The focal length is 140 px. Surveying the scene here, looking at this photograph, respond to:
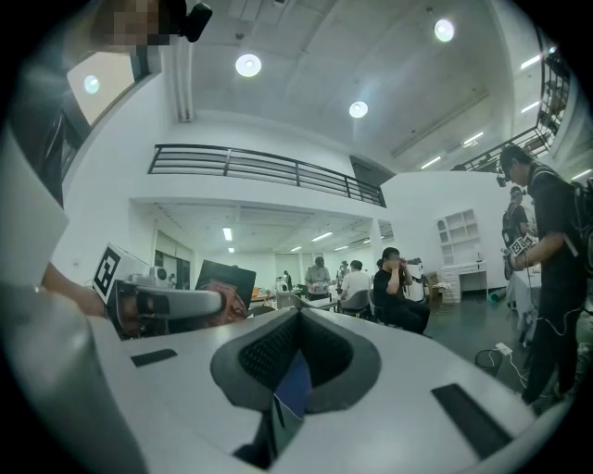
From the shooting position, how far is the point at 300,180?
11.211ft

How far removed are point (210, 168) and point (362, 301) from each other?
12.614ft

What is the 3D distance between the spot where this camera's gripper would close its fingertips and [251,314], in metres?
2.139

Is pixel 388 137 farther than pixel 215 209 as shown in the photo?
Yes

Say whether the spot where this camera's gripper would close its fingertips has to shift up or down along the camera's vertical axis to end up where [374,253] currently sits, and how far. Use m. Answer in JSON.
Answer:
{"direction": "down", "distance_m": 0.330}

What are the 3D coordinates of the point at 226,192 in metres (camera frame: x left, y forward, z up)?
(1.359, 2.392, 0.905)

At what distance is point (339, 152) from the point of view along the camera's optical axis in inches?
185.23

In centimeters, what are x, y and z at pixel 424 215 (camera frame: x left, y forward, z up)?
(-369.7, 326.7, 73.3)

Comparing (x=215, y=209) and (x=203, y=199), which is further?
(x=215, y=209)

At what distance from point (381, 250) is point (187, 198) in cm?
482.4

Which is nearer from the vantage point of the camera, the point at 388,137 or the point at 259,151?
the point at 259,151

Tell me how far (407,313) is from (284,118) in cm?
557.3

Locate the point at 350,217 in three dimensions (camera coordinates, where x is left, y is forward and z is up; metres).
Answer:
(-1.445, 3.743, 0.642)

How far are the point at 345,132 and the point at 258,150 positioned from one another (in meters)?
3.690

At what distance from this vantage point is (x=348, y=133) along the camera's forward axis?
182.79 inches

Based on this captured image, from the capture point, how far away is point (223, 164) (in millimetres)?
2691

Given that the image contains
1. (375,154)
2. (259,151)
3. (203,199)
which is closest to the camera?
(203,199)

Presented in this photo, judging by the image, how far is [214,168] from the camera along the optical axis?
253.0cm

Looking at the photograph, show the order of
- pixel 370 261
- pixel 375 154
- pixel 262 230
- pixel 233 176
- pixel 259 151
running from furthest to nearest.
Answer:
1. pixel 370 261
2. pixel 375 154
3. pixel 262 230
4. pixel 259 151
5. pixel 233 176

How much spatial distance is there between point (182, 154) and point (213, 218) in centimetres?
181.2

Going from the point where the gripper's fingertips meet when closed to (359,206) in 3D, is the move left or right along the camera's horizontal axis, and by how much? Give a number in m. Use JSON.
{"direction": "right", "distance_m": 1.760}

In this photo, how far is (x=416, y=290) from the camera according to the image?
8.285ft

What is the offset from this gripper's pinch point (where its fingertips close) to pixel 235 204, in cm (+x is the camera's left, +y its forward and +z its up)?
(124.9, 250.5, 77.2)

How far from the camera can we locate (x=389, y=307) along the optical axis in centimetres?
137.8

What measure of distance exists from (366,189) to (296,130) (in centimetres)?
311.8

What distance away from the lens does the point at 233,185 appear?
2465mm

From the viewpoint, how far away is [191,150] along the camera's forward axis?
2440 millimetres
